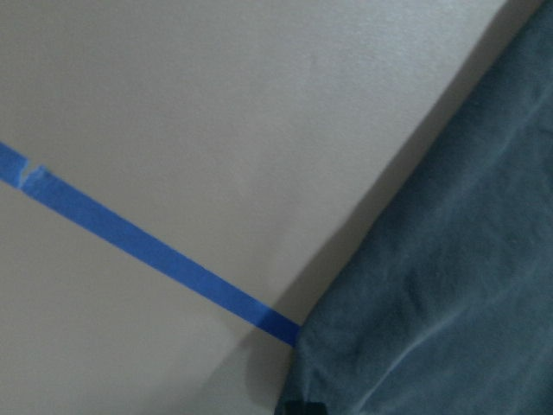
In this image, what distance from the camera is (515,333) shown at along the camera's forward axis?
22.7 cm

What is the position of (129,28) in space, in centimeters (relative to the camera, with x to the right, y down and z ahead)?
(-4.7, -5.8, 12.9)

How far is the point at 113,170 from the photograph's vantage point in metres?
0.139

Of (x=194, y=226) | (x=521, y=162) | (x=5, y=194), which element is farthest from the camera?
(x=521, y=162)

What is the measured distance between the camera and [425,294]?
0.627 ft

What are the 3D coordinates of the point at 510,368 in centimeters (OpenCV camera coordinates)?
(13.6, 9.2, 23.3)

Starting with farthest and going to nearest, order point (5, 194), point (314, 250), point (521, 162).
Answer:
point (521, 162) → point (314, 250) → point (5, 194)

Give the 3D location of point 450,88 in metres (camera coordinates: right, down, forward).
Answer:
(0.078, -0.054, 0.179)

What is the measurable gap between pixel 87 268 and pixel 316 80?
11.1cm

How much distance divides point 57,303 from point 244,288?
0.070 m

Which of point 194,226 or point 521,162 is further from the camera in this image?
point 521,162

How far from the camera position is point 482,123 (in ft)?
0.603

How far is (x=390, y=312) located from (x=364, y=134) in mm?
84

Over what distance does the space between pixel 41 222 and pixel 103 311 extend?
0.040 m

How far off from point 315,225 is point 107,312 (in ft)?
0.295

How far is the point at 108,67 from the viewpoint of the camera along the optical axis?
5.10 inches

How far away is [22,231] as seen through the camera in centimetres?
13.4

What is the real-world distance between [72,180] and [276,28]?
0.089 meters

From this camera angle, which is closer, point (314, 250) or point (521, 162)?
point (314, 250)

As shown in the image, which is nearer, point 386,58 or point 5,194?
point 5,194

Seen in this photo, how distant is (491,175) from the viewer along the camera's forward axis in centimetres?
19.5

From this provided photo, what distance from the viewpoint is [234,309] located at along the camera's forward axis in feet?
0.563

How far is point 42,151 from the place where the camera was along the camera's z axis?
0.425 ft
